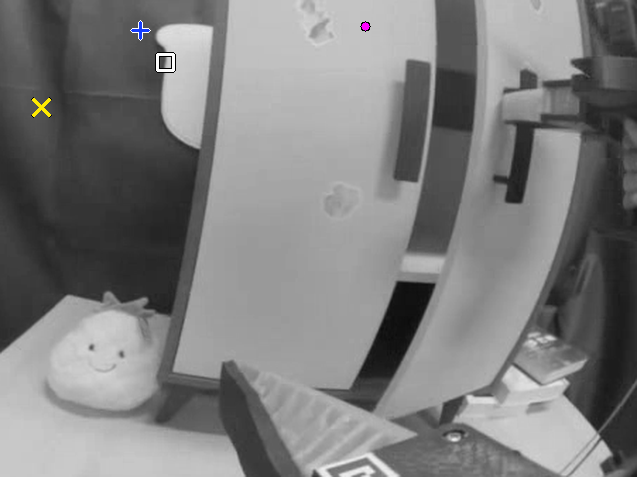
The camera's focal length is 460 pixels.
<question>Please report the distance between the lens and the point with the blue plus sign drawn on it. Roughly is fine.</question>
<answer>99 centimeters</answer>
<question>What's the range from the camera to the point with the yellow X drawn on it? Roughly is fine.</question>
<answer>96 centimeters</answer>
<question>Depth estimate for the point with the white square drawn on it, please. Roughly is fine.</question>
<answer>103 centimeters</answer>
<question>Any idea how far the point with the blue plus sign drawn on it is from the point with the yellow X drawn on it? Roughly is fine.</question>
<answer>36 centimeters</answer>
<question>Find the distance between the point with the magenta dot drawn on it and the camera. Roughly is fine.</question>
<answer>52 centimeters</answer>
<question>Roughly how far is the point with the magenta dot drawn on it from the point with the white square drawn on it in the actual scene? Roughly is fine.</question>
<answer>71 centimeters</answer>
